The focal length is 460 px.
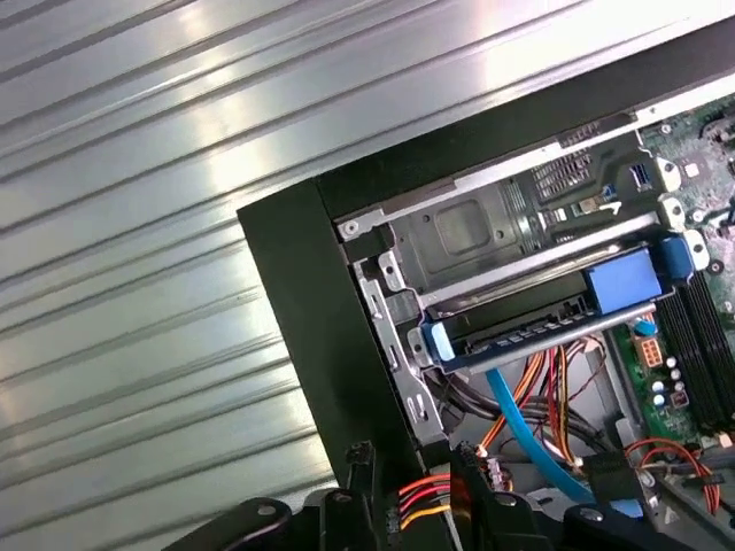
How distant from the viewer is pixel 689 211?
12.75 inches

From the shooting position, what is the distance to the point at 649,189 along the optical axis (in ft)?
0.653

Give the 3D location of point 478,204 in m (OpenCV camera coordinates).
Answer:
(0.085, -0.058, 0.347)

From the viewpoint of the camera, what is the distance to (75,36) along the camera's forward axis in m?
0.363

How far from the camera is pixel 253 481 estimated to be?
0.369 meters

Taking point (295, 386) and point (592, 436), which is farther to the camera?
point (295, 386)

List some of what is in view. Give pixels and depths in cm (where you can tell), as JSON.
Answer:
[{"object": "blue data cable", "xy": [523, 431]}, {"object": "disk", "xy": [517, 335], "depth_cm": 20.5}]

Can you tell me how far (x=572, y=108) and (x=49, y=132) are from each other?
395 millimetres

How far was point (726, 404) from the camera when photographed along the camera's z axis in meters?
0.323

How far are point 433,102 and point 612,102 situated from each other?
194 millimetres

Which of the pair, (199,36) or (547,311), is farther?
(199,36)

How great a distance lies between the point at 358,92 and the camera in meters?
0.354

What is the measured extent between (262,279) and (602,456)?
0.453 feet

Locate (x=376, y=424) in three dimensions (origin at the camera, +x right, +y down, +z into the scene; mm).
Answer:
(4, 59, 186)

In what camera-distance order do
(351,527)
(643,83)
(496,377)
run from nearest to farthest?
1. (351,527)
2. (643,83)
3. (496,377)

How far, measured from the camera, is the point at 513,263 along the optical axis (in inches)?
7.82

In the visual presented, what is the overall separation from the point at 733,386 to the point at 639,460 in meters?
0.085

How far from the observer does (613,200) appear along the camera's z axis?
0.231m
